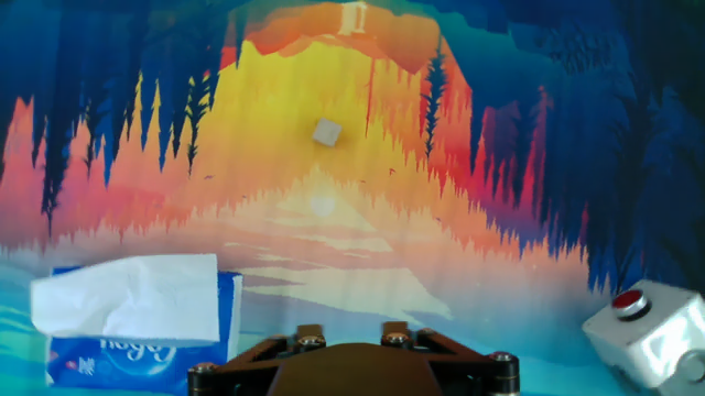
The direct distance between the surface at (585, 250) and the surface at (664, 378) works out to 12.3 centimetres.
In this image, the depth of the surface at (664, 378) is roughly 39.0 centimetres.
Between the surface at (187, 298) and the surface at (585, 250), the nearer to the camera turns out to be the surface at (187, 298).
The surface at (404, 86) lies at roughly 45.3 centimetres from the camera.
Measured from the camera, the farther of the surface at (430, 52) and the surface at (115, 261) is the surface at (430, 52).
